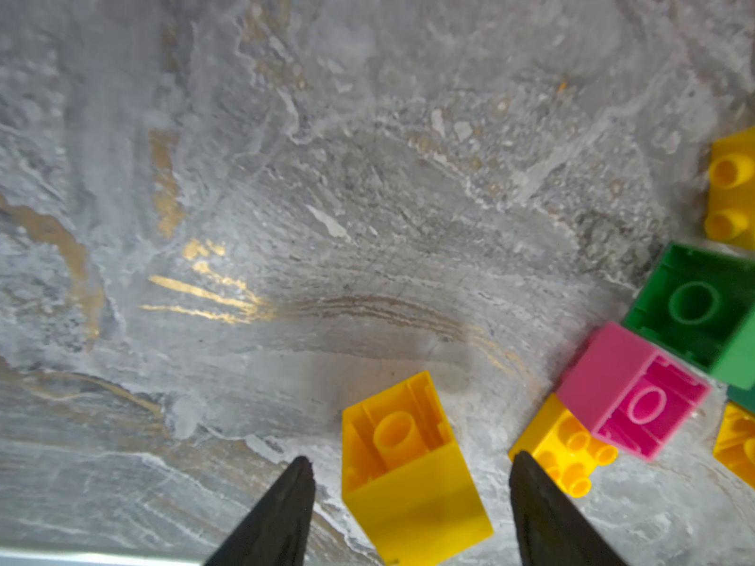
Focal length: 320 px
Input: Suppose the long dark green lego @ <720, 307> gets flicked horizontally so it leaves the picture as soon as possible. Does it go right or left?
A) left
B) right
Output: B)
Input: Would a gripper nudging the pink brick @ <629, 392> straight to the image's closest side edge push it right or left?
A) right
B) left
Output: A)
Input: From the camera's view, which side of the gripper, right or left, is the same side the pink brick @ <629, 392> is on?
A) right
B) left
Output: A)
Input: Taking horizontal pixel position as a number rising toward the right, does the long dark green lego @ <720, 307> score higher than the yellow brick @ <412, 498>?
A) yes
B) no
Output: A)
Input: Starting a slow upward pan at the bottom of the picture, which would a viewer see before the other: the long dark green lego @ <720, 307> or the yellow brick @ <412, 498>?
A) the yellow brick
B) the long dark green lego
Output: A)
